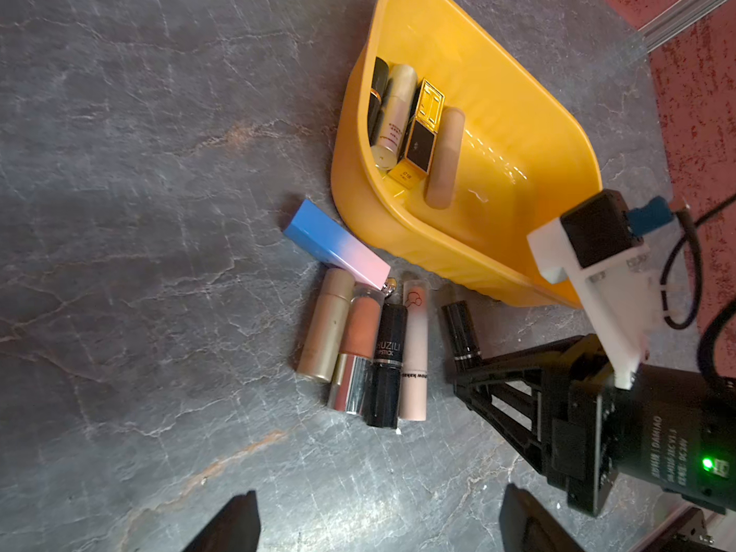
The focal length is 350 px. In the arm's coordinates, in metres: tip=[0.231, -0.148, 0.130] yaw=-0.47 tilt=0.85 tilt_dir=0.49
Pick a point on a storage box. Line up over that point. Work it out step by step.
Storage box: at (430, 235)
Going straight down, the gripper lands at: (260, 445)
Gap right in the image: about 0.071 m
Gap up in the image: about 0.108 m
Image right, in the arm's axes = (cos(yaw), sin(yaw)) = (cos(-0.47), sin(-0.47)) = (0.892, -0.453)
Image up, in the arm's axes = (-sin(yaw), cos(yaw)) = (0.453, 0.892)
Move = gap right * image right + gap up * image up = 0.071 * (0.892, -0.453) + 0.108 * (0.453, 0.892) = (0.112, 0.064) m
Goal = tip + move = (0.231, -0.148) + (0.112, 0.064) = (0.343, -0.084) m
Length of the move = sqrt(0.112^2 + 0.064^2) = 0.129 m
Lined up already (within 0.02 m)? 0.129 >= 0.02, so no
